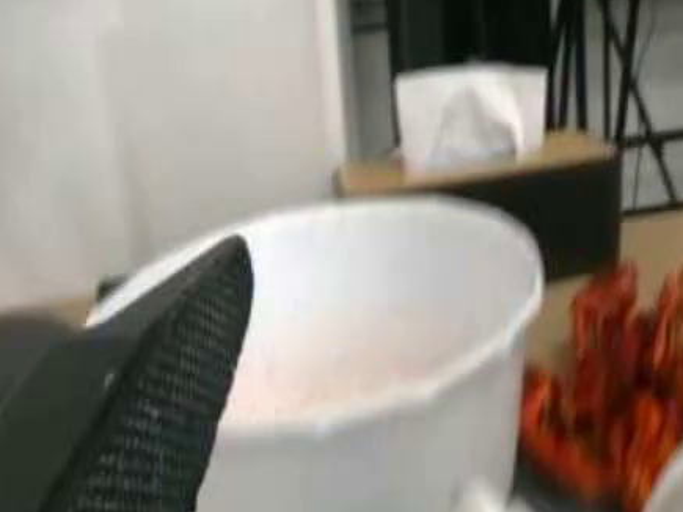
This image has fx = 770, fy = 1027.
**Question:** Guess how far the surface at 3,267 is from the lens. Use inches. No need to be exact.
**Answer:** It's 28 inches away.

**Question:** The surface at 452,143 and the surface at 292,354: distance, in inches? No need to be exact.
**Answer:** About 9 inches, straight-line.

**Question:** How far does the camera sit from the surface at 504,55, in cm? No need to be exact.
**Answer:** Looks like 254 centimeters.

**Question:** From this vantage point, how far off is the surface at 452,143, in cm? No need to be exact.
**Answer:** The camera is 63 centimeters from the surface at 452,143.

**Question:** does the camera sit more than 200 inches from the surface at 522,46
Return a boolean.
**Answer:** False

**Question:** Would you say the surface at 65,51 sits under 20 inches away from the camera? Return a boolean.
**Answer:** False

